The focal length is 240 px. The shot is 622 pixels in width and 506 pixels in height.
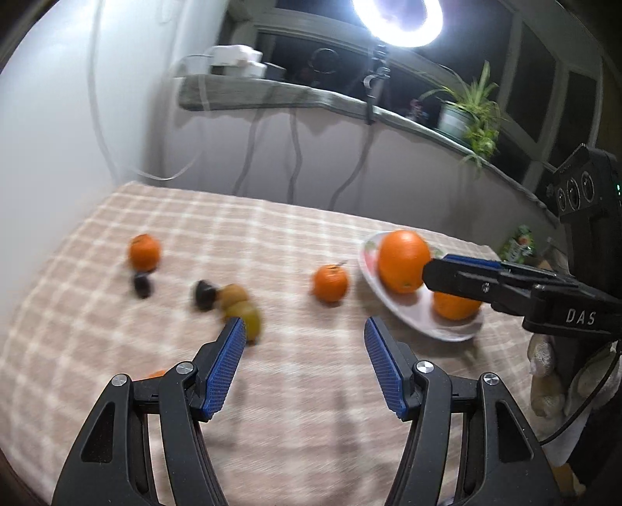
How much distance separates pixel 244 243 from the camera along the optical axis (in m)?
0.28

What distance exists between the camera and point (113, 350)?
0.441ft

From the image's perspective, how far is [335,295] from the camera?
226mm

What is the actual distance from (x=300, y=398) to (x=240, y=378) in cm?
4.7

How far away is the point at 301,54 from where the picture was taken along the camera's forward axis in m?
0.71

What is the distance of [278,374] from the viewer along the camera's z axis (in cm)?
16.6

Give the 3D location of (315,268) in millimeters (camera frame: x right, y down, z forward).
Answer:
(10, 11, 275)

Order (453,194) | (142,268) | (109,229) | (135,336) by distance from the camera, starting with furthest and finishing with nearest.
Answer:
(453,194) > (109,229) > (142,268) > (135,336)

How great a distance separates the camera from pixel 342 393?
6.43 inches

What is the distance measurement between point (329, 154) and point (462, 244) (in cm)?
36.3

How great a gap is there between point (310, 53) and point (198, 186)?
0.74 m

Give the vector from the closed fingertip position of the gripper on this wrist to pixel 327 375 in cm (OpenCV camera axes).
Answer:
(1.7, 5.7, 4.3)

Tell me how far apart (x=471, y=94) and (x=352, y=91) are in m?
0.40

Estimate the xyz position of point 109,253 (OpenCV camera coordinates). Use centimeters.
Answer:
(-22.8, -0.6, 20.6)

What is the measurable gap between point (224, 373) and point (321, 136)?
1.666 feet

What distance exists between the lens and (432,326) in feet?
0.76

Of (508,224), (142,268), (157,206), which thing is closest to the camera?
(142,268)

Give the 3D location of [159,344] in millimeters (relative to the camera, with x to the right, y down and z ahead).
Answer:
(-117, 68, 155)

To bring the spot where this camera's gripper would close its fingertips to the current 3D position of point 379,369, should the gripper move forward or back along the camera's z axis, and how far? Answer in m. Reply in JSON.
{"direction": "back", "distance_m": 0.040}

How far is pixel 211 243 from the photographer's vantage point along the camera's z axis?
0.27 m

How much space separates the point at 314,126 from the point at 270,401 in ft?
1.64

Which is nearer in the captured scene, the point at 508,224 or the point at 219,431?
the point at 219,431

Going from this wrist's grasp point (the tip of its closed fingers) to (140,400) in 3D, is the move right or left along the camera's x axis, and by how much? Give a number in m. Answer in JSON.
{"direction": "left", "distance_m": 0.058}

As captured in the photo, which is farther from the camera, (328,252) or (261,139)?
(261,139)

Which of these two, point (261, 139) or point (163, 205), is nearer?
point (163, 205)

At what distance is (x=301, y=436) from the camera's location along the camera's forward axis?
0.427 ft

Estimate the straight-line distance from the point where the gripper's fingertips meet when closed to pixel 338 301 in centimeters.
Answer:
10.9
